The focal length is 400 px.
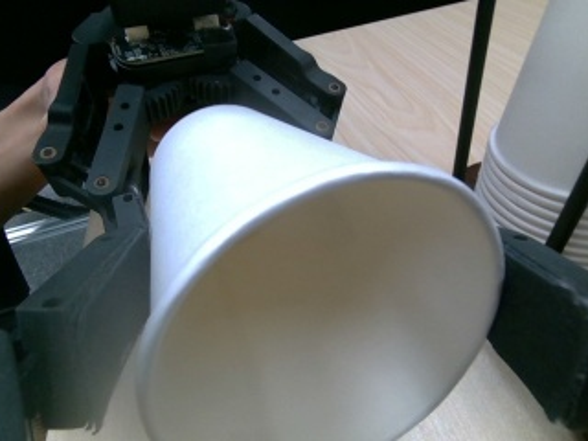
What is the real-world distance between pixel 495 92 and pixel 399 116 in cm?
8.1

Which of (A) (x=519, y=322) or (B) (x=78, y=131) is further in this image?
(B) (x=78, y=131)

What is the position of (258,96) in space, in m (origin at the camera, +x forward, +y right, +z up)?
(0.153, -0.014, 0.048)

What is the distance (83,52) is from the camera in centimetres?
14.3

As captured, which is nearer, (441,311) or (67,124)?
(441,311)

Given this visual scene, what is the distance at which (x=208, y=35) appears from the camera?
158 millimetres

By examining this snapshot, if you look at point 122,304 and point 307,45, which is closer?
point 122,304

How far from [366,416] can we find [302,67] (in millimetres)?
126

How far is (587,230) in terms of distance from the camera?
16.0 centimetres

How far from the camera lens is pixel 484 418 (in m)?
0.153

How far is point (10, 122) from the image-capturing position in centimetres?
23.6

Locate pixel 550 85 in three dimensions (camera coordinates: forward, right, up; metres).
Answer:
(0.145, 0.090, 0.048)

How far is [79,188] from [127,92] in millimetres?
40

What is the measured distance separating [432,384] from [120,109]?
0.125 metres

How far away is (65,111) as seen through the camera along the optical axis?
12.7cm

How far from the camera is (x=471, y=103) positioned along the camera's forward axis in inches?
7.37

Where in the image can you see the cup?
[294,276]

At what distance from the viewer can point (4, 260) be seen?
0.417 m
